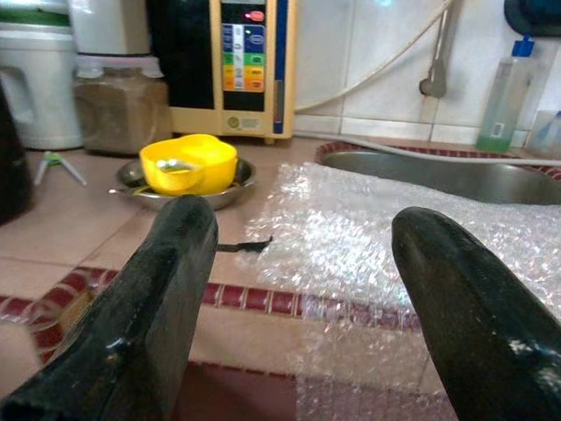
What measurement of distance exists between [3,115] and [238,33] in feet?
1.125

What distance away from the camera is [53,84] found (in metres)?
0.520

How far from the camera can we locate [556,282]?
0.261 meters

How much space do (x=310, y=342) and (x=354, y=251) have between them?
8.0 centimetres

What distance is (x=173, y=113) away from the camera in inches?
23.99

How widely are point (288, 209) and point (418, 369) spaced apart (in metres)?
0.174

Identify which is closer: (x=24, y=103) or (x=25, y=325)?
(x=25, y=325)

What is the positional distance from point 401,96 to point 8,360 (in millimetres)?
728

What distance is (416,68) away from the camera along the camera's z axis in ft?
2.277

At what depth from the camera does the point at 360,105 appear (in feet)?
2.408

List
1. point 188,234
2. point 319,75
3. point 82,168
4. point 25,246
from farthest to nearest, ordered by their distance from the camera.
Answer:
point 319,75 > point 82,168 > point 25,246 > point 188,234

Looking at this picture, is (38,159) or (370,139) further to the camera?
(370,139)

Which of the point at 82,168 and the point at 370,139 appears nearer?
the point at 82,168

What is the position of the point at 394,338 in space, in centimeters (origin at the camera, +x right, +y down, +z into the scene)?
(8.4, 9.5, 26.0)

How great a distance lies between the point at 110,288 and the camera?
66mm

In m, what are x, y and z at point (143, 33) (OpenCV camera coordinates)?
(-0.215, -0.274, 0.546)

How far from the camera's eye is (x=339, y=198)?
0.346m

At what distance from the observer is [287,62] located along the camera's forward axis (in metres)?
0.565

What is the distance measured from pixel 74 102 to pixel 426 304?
606 mm

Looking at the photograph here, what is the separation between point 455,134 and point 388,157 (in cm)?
17.9

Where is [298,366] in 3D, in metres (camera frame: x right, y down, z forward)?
(0.014, 0.126, 0.282)

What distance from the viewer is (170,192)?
358 mm

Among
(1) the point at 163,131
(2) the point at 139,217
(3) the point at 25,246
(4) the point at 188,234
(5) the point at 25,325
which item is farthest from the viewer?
(1) the point at 163,131
